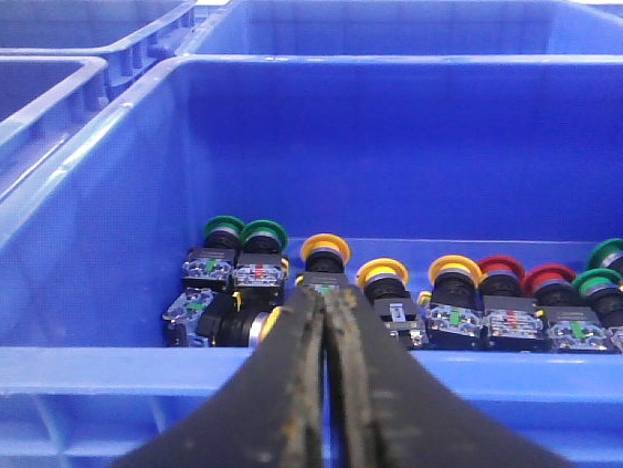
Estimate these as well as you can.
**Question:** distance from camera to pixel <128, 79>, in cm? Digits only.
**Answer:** 45.8

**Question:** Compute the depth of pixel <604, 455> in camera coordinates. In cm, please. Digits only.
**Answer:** 15.3

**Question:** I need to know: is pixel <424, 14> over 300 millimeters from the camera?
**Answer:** yes

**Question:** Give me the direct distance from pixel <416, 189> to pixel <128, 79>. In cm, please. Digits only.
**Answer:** 26.1

